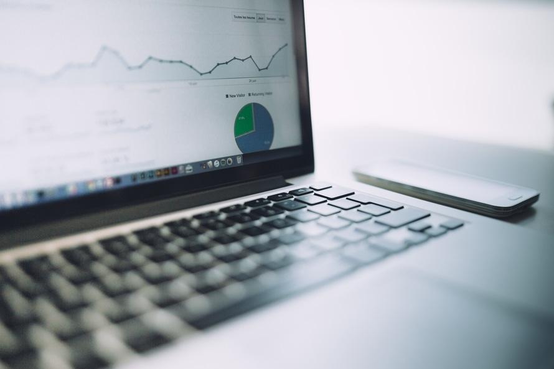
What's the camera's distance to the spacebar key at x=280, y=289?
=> About 274 mm
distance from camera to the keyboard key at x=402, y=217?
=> About 336 mm
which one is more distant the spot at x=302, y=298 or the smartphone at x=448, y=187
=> The smartphone at x=448, y=187
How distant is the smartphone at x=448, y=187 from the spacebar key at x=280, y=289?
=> About 168 mm
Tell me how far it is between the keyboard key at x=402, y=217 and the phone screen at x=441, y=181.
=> About 80 mm
